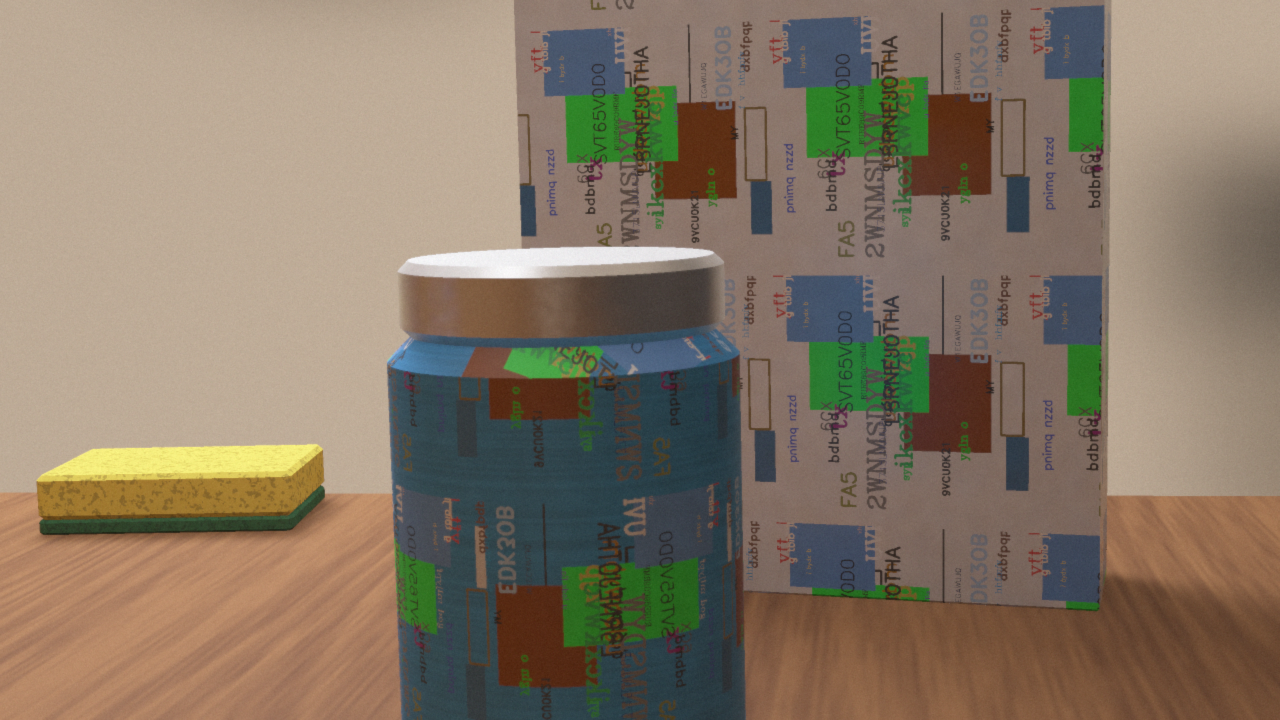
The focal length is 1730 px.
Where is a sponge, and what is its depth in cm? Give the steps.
Pixel: (182, 490)
Endpoints: (37, 492), (323, 487)
Span in pixels = √((323 - 37)² + (492 - 487)²) = 286 px
True span ≈ 11.5 cm
Depth = focal length × true span / span in pixels = 1730 × 11.5 / 286 = 69.6 cm
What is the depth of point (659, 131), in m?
0.57
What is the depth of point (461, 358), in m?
0.32
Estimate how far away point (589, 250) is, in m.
0.36
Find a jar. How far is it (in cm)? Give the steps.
Pixel: (567, 487)
Endpoints: (392, 487), (741, 482)
Span in pixels = √((741 - 392)² + (487 - 482)²) = 349 px
True span ≈ 6.8 cm
Depth = focal length × true span / span in pixels = 1730 × 6.8 / 349 = 33.7 cm
